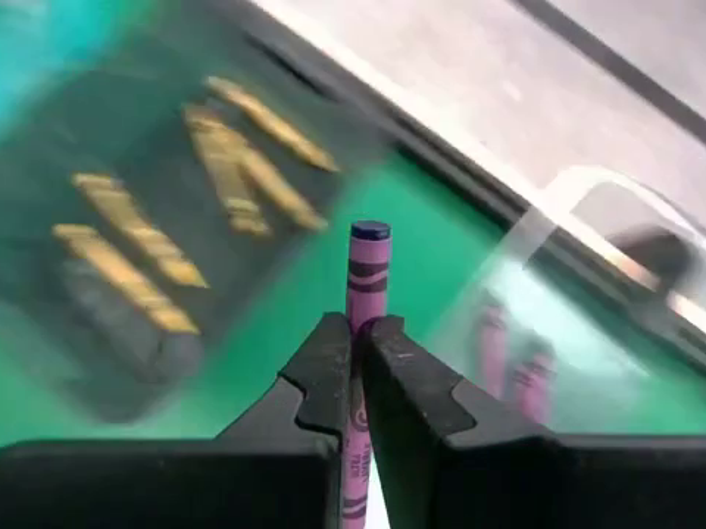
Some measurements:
- How far back from the lens is the purple crayon at pixel (365, 279)?
- 4.0 in
- What's the distance between the spot at pixel (596, 40) and the purple crayon at pixel (365, 279)?
- 66.0 in
- how far away is the spot at pixel (286, 240) from the camera in this shot
- 11.7 in
- The spot at pixel (596, 40) vs the spot at pixel (608, 303): how much deeper into the scene is the first?
- 44.8 in
- What's the distance from my viewpoint to the spot at pixel (602, 416)?
- 12.2 in
